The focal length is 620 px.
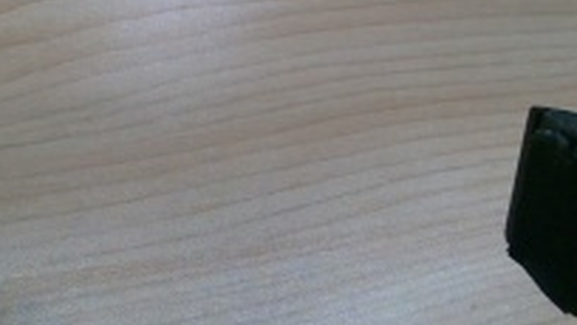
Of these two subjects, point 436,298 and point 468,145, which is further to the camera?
point 468,145

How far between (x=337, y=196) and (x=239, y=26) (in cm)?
5.7

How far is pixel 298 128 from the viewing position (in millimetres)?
153

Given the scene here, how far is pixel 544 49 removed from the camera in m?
0.20

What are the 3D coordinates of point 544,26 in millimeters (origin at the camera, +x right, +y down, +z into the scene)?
(79, -43, 207)

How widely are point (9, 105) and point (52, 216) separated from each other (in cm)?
3.1

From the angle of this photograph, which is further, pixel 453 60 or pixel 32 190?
pixel 453 60

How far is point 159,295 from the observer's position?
0.12 meters

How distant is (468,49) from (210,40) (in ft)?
0.26

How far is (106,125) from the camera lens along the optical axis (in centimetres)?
13.7

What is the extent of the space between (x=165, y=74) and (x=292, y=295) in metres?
0.06

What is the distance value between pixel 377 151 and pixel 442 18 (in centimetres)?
6.3

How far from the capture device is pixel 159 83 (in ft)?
0.49

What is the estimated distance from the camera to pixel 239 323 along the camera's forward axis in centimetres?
12.0

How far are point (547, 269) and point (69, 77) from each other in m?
0.11

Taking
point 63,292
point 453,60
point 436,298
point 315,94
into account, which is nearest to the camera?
point 63,292

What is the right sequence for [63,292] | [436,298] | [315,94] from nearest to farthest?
[63,292] < [436,298] < [315,94]

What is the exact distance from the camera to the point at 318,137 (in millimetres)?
153

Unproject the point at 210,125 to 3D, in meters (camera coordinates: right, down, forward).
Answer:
(-0.019, -0.009, 0.146)

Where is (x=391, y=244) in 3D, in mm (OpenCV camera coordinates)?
(22, 18, 141)

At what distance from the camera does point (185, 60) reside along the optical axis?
6.13 inches

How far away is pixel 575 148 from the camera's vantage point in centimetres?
8.7

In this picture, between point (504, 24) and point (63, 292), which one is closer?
point (63, 292)
